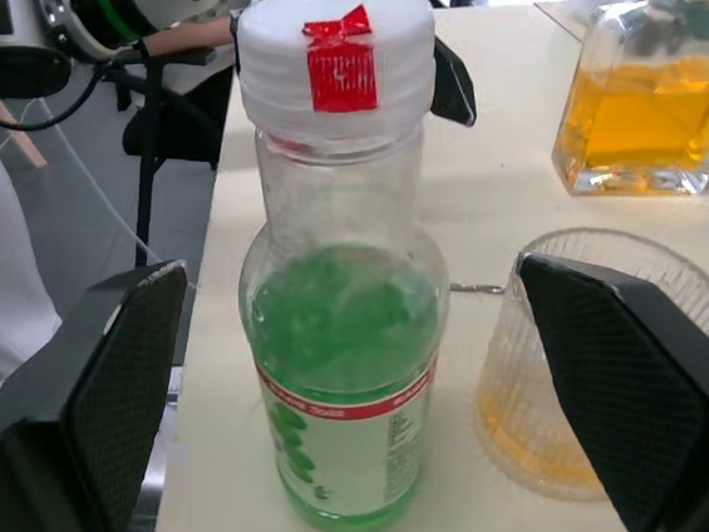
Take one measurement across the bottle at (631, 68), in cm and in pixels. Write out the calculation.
True size ≈ 12.6 cm
Opposite edges: (631, 0), (631, 193)
Size in the image = 193 - 0 = 193 px
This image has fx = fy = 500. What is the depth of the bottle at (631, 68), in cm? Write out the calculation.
Depth = focal length * true size / size in the image = 500 * 12.6 / 193 = 32.6 cm
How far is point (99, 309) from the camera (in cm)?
7.3
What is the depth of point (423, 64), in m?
0.086
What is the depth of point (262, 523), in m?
0.199
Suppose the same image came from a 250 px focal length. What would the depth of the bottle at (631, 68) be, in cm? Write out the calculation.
Depth = focal length * true size / size in the image = 250 * 12.6 / 193 = 16.3 cm
